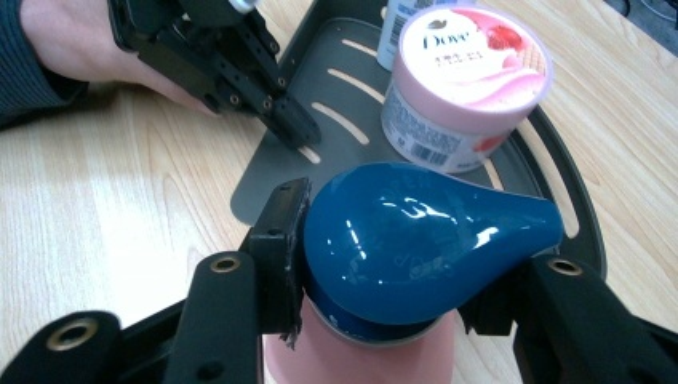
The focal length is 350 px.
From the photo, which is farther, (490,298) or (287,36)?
(287,36)

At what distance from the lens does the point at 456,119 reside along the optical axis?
200mm

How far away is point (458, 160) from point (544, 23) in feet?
0.75

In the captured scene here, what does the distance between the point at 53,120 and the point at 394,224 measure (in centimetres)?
29.0

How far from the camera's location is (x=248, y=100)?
0.21 metres

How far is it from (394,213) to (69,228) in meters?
0.23

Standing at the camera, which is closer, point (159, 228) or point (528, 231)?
point (528, 231)

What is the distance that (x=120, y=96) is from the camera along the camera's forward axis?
0.27m

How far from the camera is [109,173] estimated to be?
236 mm

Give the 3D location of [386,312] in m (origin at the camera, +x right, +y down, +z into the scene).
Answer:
(0.010, 0.025, 0.073)

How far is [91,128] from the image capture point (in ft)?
0.82

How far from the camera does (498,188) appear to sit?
0.25m

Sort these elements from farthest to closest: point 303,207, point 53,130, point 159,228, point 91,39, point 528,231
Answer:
point 53,130, point 159,228, point 91,39, point 303,207, point 528,231

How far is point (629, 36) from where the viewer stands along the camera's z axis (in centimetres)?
34.8

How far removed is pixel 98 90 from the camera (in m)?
0.27

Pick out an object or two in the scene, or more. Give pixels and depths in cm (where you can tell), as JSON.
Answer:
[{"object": "pink bottle", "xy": [358, 356]}, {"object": "tray", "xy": [336, 88], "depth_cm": 28.4}]

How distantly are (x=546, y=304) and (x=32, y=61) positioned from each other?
267 millimetres

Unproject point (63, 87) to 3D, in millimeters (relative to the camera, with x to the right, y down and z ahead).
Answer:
(-176, -68, 221)
